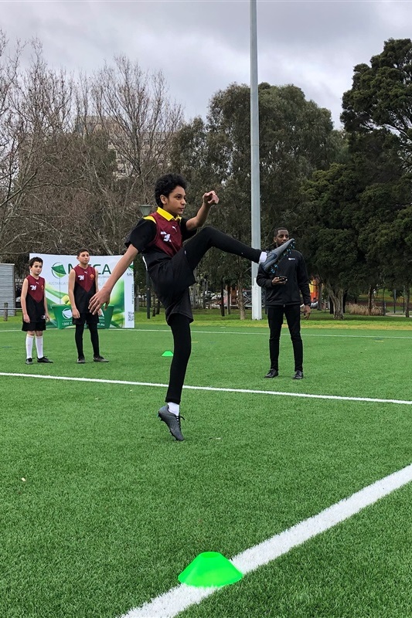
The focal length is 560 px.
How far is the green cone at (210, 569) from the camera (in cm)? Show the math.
Endpoints: (177, 578), (243, 575)
True span ≈ 25.4 cm
Span in pixels = √((243 - 177)² + (578 - 575)²) = 66 px
Depth = focal length × true span / span in pixels = 560 × 25.4 / 66 = 215.5 cm
